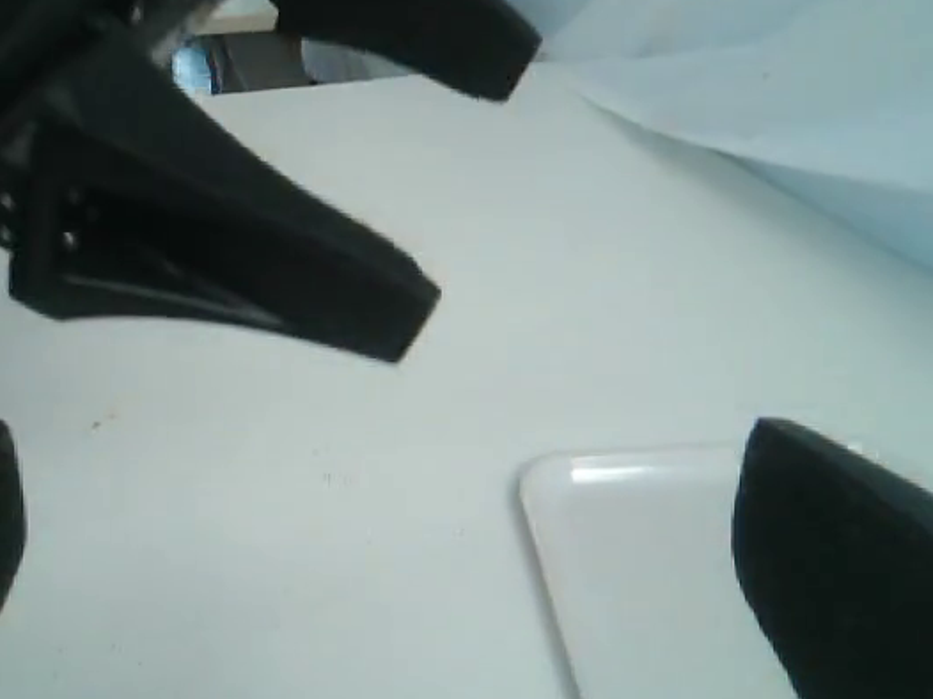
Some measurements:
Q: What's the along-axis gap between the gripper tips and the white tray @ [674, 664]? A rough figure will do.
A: 18 cm
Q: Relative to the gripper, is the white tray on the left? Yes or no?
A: no
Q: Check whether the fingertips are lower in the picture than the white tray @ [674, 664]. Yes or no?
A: no
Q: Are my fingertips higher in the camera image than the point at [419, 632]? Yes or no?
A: yes
